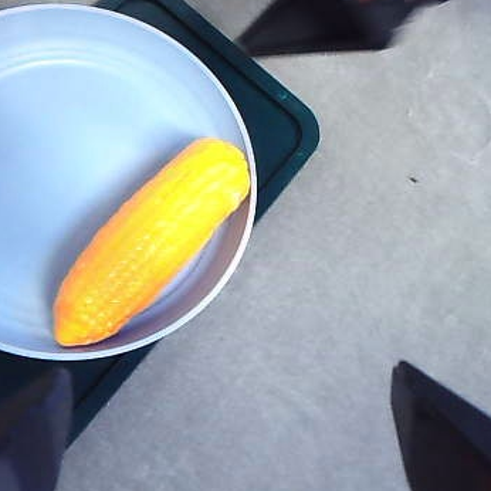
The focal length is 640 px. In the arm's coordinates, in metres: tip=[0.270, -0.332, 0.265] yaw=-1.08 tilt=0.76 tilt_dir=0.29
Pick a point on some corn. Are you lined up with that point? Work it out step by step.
Corn: at (161, 227)
Where the gripper would land if lowered vertically: (152, 451)
Error right in the image ≈ -0.004 m
Error up in the image ≈ 0.107 m
Image right, in the arm's axes = (cos(yaw), sin(yaw)) = (cos(-1.08), sin(-1.08)) = (0.471, -0.882)
Image up, in the arm's axes = (-sin(yaw), cos(yaw)) = (0.882, 0.471)
Move = error right × image right + error up × image up = -0.004 × (0.471, -0.882) + 0.107 × (0.882, 0.471) = (0.092, 0.054) m
Goal = tip + move = (0.270, -0.332) + (0.092, 0.054) = (0.362, -0.278) m
Length of the move = √(0.092² + 0.054²) = 0.107 m
Lined up (within 0.02 m)? 0.107 ≥ 0.02, so no
